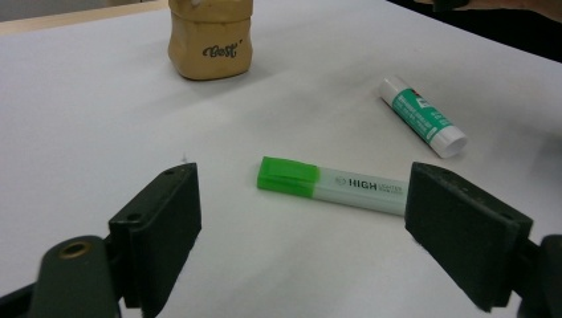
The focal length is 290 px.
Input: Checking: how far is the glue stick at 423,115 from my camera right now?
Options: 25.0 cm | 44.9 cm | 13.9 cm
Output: 25.0 cm
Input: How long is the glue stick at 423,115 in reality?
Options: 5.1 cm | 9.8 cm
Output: 9.8 cm
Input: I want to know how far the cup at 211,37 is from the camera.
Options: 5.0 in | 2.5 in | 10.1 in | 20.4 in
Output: 10.1 in
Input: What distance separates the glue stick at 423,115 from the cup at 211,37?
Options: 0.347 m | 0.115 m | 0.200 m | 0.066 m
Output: 0.200 m
